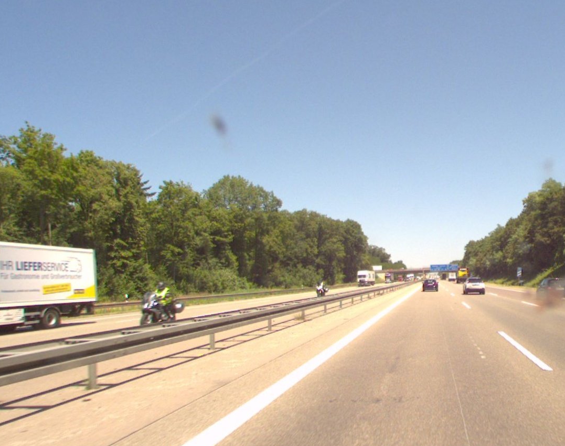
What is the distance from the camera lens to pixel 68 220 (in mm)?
67741

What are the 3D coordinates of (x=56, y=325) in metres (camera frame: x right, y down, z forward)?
(-9.64, 4.71, 26.48)

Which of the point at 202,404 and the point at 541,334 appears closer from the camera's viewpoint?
the point at 202,404

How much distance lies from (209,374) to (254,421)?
3.19 meters

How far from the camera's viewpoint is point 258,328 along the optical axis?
654 inches

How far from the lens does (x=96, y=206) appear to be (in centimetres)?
6960

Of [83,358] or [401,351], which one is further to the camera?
[401,351]

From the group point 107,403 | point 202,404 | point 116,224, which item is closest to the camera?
point 202,404

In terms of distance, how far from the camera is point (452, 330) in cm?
1353

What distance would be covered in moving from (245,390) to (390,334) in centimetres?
690

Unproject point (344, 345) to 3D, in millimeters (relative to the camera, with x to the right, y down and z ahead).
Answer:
(1487, 2796, 11727)

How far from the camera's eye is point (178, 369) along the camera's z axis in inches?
373

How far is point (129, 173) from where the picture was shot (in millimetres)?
80011

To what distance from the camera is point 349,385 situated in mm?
7077

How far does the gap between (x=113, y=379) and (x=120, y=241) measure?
69.7m

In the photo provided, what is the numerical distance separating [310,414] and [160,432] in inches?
59.5

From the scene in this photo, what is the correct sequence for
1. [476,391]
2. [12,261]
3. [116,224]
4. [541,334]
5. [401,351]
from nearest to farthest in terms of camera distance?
[476,391] < [401,351] < [541,334] < [12,261] < [116,224]

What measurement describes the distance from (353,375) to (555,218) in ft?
247

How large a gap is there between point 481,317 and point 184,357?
37.5 feet

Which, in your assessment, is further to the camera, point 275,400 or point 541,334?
point 541,334

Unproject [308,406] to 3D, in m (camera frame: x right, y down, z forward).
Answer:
(0.34, 2.16, 6.05)

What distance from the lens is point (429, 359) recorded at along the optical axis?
353 inches

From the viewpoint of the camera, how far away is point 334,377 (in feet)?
25.5
